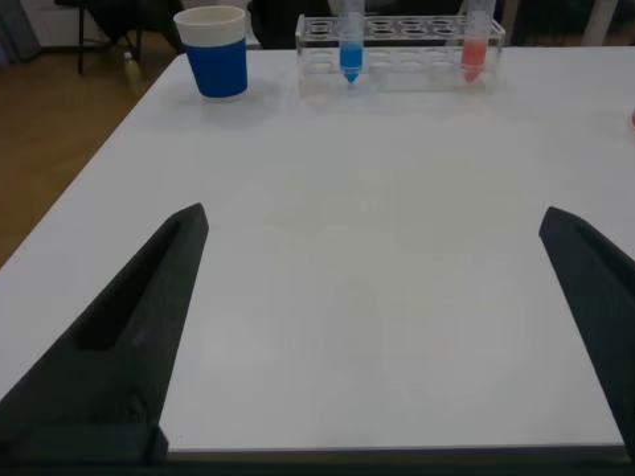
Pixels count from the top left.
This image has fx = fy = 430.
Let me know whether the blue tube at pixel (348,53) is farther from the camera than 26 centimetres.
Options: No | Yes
Yes
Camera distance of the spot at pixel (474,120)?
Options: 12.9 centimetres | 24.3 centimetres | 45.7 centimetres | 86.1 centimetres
45.7 centimetres
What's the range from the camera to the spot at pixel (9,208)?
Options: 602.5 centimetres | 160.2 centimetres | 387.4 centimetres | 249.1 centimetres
160.2 centimetres
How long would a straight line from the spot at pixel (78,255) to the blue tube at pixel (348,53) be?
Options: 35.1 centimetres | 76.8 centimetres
35.1 centimetres
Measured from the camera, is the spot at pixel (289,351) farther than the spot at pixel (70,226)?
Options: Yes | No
No
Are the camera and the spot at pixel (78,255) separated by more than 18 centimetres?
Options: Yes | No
Yes
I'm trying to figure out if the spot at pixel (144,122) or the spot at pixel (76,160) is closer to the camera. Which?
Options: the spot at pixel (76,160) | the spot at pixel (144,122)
the spot at pixel (144,122)
